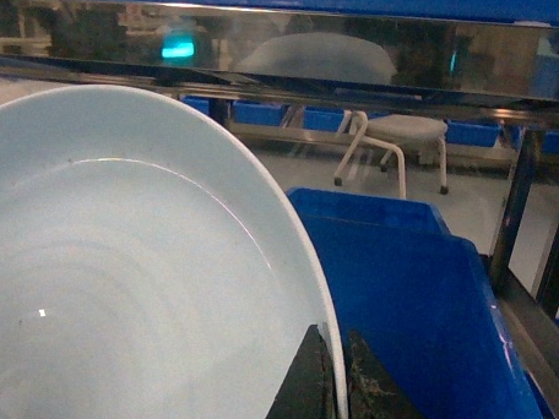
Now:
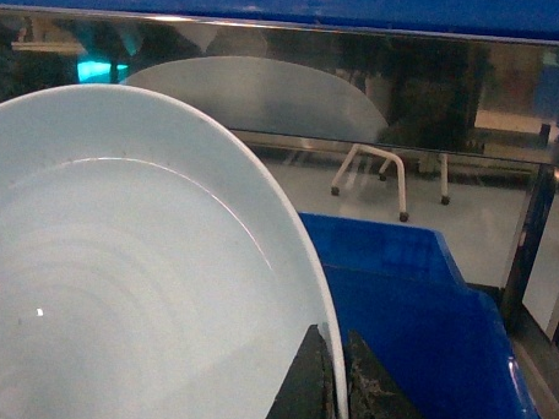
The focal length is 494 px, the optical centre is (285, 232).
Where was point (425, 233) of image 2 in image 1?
[422, 206]
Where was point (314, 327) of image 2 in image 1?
on the gripper
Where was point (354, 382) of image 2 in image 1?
on the gripper
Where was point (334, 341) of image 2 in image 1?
on the gripper
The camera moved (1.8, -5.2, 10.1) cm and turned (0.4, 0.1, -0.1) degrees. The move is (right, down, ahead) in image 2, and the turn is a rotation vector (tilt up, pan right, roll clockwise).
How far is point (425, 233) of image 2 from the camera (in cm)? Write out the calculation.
Same point in image 1: (422, 206)
Lens distortion: small
With the camera's turn undone = (422, 206) rotated by (-0.4, -0.1, 0.1) degrees = (421, 210)
Parallax in y = 210 - 233 = -23 px
Pixels from centre = 210 - 232 = -22 px
Depth = (focal length * move down - pixels from centre * move ahead) / parallax = (494 * (-5.2) - (-22) * 10.1) / (-23) = (-2568.8 - (-222.2)) / (-23) = -2346.6 / (-23) = 102.0 cm
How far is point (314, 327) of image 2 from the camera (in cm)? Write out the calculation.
Same point in image 1: it moves with the camera, so can't triangulate
Estimated depth ~ 9.1 cm
